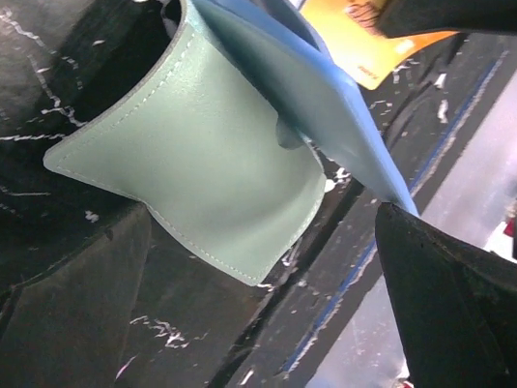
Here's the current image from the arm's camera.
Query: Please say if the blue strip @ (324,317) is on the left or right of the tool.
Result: Right.
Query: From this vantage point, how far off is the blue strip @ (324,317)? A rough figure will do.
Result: 32 cm.
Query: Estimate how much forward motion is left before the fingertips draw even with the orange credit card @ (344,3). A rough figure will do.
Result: 8 cm.
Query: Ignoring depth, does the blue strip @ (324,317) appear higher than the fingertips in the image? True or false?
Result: False.
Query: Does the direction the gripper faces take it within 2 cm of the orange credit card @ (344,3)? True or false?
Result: False.
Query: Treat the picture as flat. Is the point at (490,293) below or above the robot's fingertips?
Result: Below.
